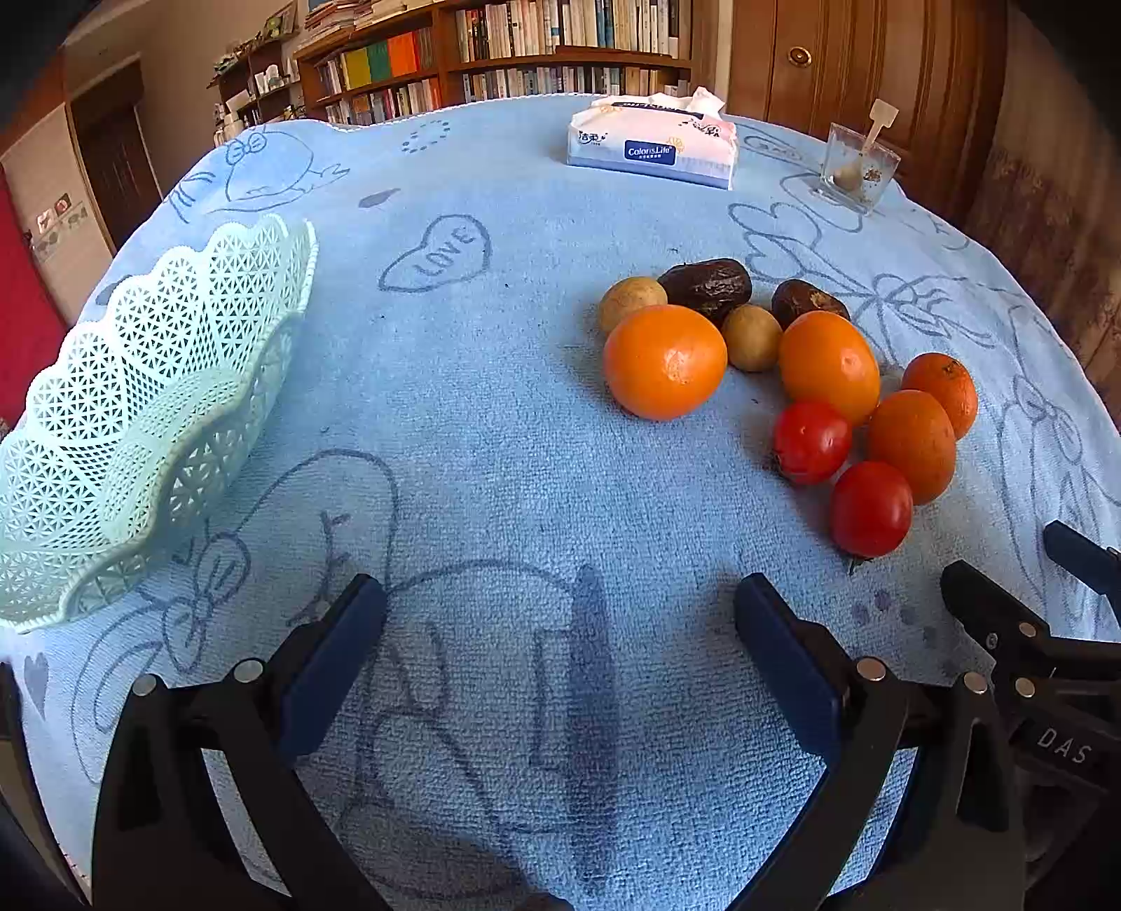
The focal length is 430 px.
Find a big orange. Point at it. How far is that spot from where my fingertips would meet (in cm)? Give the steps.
Where the fingertips would meet: at (555, 571), depth ~ 13.1 cm
Big orange: at (663, 359), depth ~ 12.0 cm
Forward = object depth - fingertip depth = 12.0 - 13.1 = -1.1 cm
Right of the fingertips ~ 3.1 cm
Down from the fingertips ~ -6.4 cm
Straight-line distance = sqrt(forward**2 + right**2 + down**2) = sqrt((-1.1)**2 + 3.1**2 + (-6.4)**2) = 7.2 cm
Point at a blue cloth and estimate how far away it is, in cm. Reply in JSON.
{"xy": [562, 719], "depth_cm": 8.7}
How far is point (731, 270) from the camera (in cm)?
15.0
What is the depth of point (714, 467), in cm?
13.0
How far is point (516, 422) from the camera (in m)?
0.141
